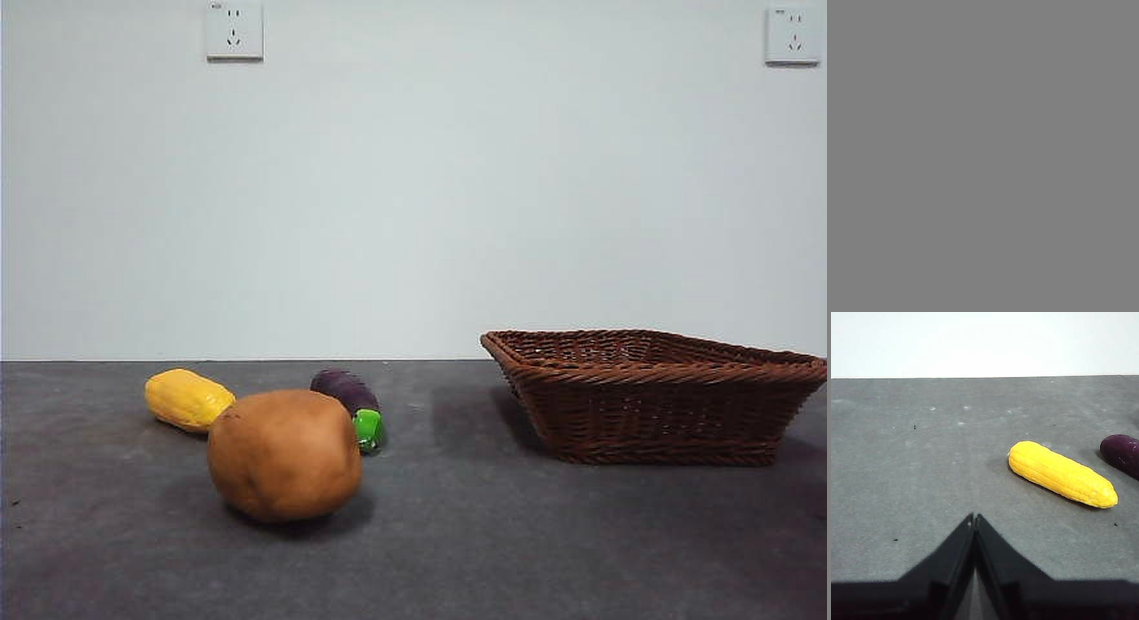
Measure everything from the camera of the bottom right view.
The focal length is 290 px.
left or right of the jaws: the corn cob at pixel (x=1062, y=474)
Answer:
right
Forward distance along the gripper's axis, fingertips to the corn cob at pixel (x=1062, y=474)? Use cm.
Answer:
18.5 cm
